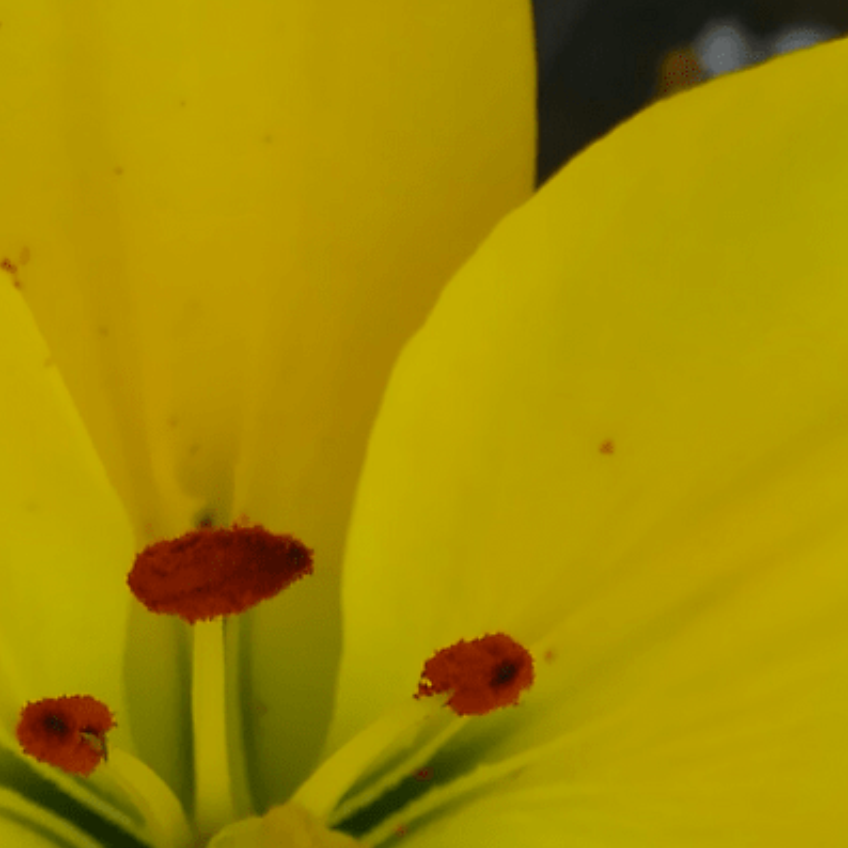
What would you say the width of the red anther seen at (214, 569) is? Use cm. Close to 0.6 cm.
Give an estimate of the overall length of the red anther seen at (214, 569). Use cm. around 1.2 cm
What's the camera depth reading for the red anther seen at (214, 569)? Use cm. Roughly 18.6 cm.
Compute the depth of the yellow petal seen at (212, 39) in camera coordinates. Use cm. About 19.2 cm.
